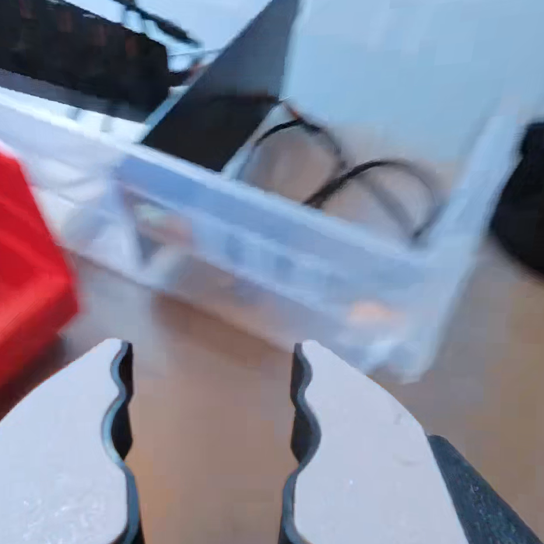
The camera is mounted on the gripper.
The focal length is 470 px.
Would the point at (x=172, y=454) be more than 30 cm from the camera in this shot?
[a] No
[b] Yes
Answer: a
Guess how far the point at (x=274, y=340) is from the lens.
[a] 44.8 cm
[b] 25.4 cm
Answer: b
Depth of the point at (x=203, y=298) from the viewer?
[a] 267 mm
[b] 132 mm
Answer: a
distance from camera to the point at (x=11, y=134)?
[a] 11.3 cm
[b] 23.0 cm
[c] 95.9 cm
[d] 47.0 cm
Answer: b
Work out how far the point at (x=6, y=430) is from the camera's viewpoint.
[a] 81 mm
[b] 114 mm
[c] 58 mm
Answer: a
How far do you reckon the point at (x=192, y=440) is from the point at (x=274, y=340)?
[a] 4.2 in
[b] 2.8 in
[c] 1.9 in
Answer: b
